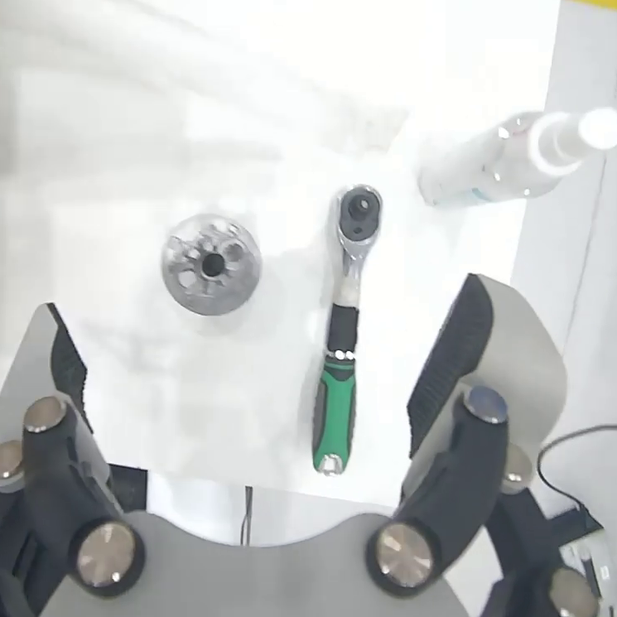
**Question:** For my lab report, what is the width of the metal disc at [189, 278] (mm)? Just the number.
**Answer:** 58

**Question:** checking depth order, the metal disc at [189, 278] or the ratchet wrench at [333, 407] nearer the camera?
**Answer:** metal disc

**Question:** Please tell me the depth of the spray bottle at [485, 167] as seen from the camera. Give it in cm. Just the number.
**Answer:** 18.3

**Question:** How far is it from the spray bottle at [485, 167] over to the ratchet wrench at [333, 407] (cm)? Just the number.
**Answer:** 18.2

